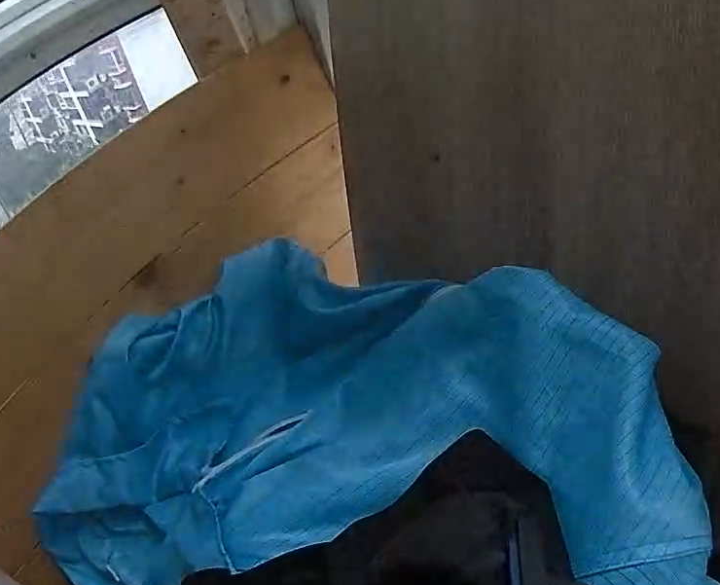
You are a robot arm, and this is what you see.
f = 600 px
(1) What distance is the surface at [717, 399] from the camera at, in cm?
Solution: I'd say 27.2 cm.
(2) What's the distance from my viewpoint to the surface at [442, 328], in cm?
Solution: Around 31.9 cm.
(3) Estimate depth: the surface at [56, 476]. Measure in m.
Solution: I'd say 0.364 m.
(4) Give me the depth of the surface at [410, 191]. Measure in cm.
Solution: Roughly 38.2 cm from the viewpoint.
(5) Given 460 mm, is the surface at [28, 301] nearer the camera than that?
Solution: yes
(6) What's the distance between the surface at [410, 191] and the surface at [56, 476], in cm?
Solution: 30.8 cm
